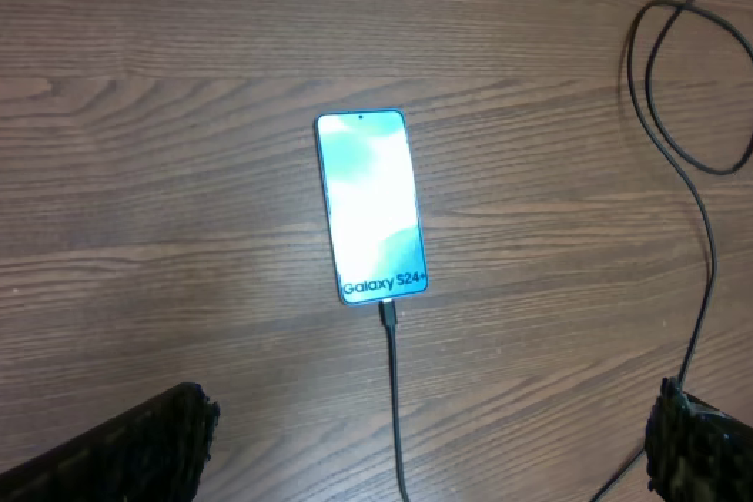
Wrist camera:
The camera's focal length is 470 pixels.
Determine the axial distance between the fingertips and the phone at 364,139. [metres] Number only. 0.314
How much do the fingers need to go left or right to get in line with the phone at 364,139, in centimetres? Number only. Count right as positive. -5.9
